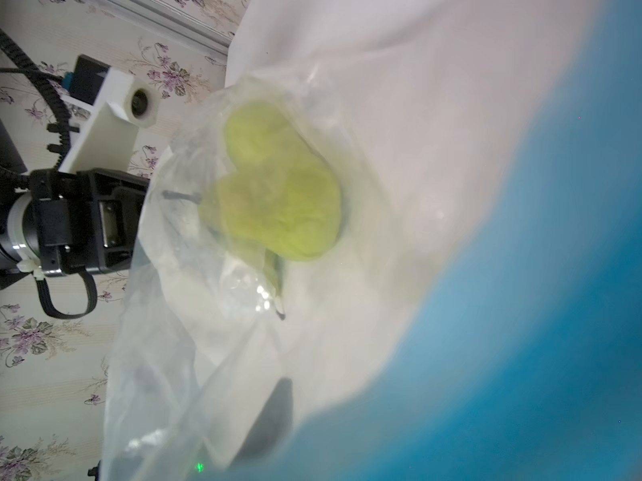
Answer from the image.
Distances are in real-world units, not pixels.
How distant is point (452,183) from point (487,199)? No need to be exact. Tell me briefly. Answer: About 16 millimetres, straight-line.
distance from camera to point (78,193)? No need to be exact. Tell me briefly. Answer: Depth: 197 millimetres.
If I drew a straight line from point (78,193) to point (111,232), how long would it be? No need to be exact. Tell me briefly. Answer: Looks like 33 millimetres.
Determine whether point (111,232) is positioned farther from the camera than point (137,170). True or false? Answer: false
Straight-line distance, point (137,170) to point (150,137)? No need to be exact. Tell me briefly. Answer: Somewhere around 75 millimetres.
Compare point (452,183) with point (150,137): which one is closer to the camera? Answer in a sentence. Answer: Point (452,183) is the nearer one.
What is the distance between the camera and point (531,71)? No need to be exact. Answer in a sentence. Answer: The depth is 92 millimetres.
